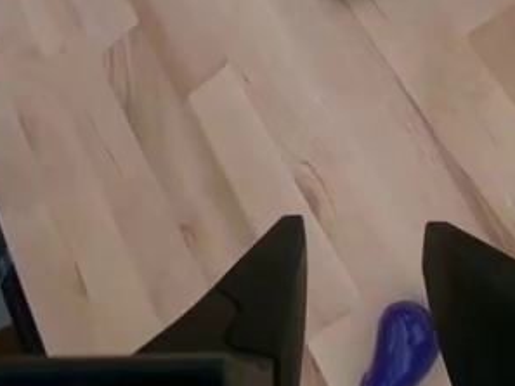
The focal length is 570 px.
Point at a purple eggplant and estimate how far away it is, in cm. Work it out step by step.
Location: (406, 350)
Edges: (373, 357), (426, 374)
Span in pixels = sqrt((426 - 373)^2 + (374 - 357)^2) = 56 px
Real span ≈ 3.0 cm
Depth = focal length * real span / span in pixels = 570 * 3.0 / 56 = 30.5 cm
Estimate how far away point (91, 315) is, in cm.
41.9
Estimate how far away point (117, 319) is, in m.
0.410
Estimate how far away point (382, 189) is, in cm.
35.2
